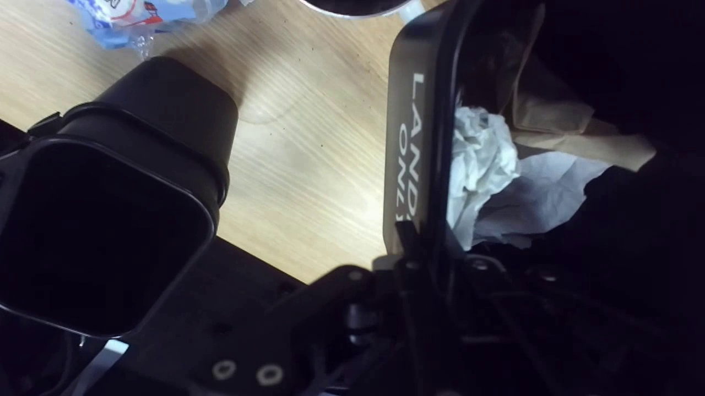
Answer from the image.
lens-to-spot at pixel (49, 185) distance - 12.5 inches
more remote of the spot at pixel (288, 218) and the spot at pixel (93, 291) - the spot at pixel (288, 218)
measured depth of the spot at pixel (594, 329) - 4.2 inches
the spot at pixel (427, 273) depth estimate - 4.8 inches
